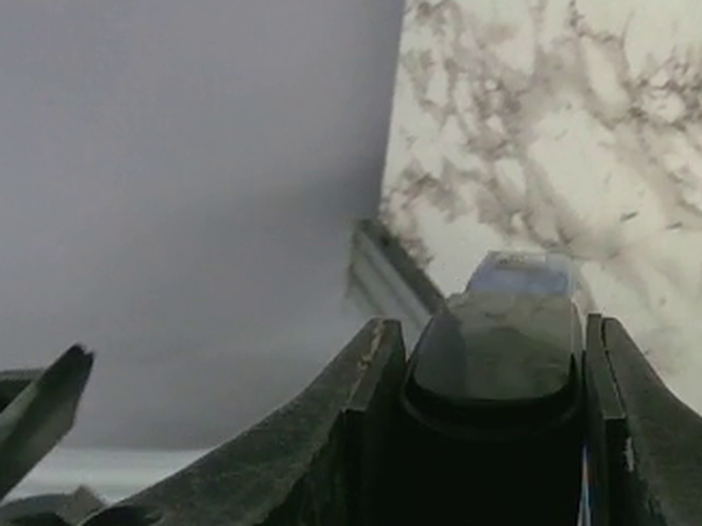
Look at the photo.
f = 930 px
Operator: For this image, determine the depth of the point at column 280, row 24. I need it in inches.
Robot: Roughly 28.5 in from the viewpoint.
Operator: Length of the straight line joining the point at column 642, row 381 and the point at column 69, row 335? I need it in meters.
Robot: I'd say 0.725 m.
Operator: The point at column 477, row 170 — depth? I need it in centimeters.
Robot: Looks like 58.7 cm.
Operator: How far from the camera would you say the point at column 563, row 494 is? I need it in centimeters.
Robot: Estimated at 12.5 cm.
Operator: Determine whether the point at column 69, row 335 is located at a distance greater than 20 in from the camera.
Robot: yes
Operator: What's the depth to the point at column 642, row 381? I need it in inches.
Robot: Somewhere near 4.2 in.
